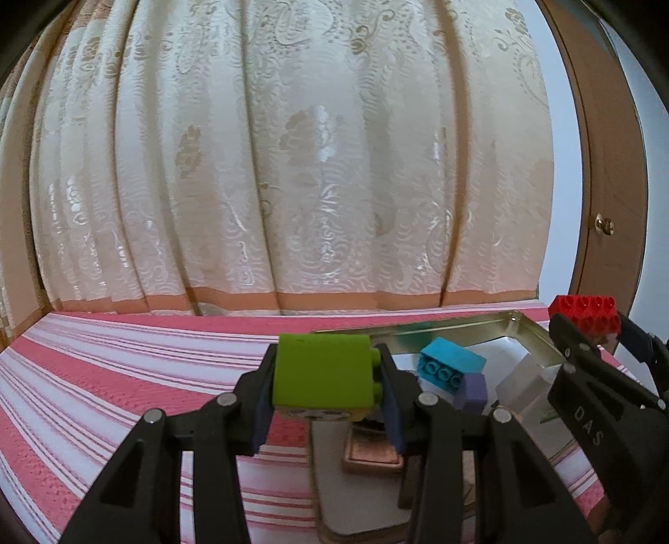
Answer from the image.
**More than 0.5 m between the camera and pixel 129,181? Yes or no?**
No

**Pixel 417,305 is less than 0.77 m from camera, true? Yes or no?**
Yes

**Seen from the camera, which is farther off, pixel 412,467 or pixel 513,340?**
pixel 513,340

**Find the distance between pixel 358,355 and the camera. Use metres. Leave out the unit.**
0.098

**Does pixel 167,114 lie farther from the camera than pixel 163,375? Yes or no?**
Yes

**What's the straight distance from pixel 417,305 over to pixel 412,467? Use metres. Leave out the unit.**
0.307

**If you measured straight from pixel 358,355 to pixel 163,375 with a ruler, what would you get? Use metres. Leave out the unit.**
0.269

